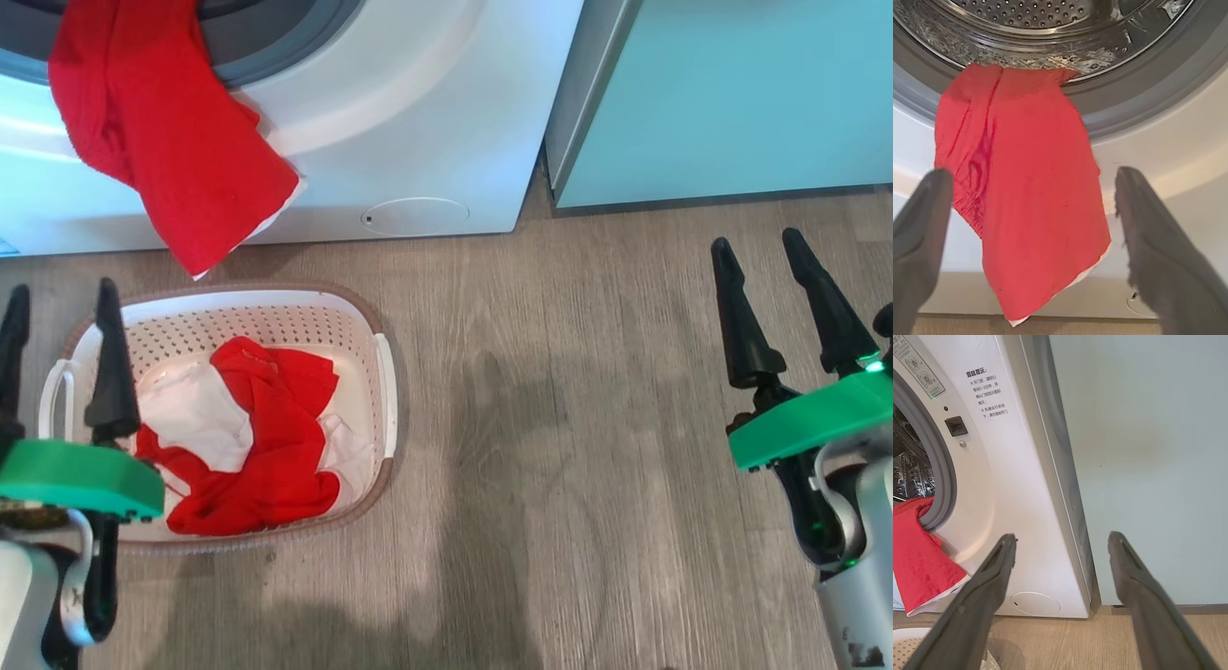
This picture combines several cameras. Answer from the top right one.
Question: What distance separates point column 1017, row 281 from the camera?
Answer: 363 millimeters

Question: dist point column 956, row 312 to point column 1110, row 311?
Answer: 202 millimeters

Question: Quick check: how far is point column 1201, row 330 from point column 1132, row 124?
Answer: 300 millimeters

Question: Between point column 1007, row 100 and point column 1017, row 281, how far is it?
Answer: 154 millimeters

